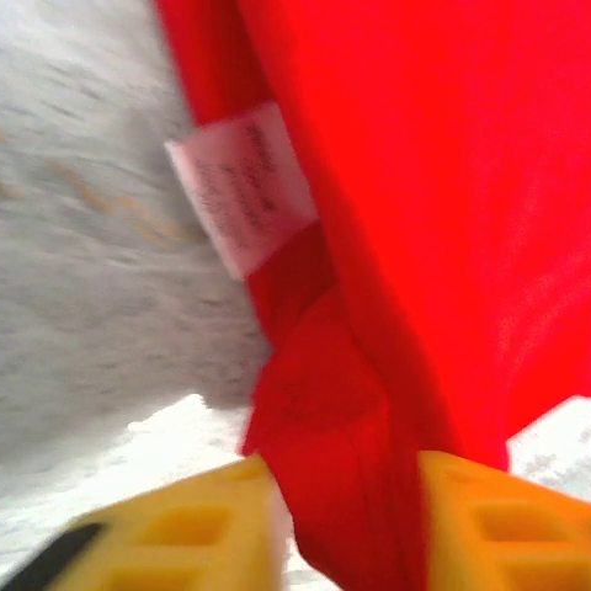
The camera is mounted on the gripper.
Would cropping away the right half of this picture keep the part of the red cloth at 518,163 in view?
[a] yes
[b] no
b

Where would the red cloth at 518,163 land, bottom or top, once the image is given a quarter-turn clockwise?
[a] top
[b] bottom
b

